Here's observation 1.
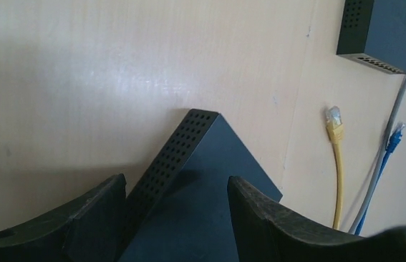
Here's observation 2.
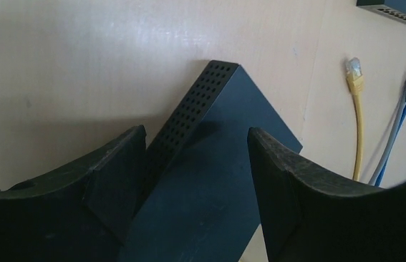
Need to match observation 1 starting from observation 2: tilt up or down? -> Up.
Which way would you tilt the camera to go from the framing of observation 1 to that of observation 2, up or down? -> Down.
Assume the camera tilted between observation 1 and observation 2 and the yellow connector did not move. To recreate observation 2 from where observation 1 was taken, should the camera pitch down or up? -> Down.
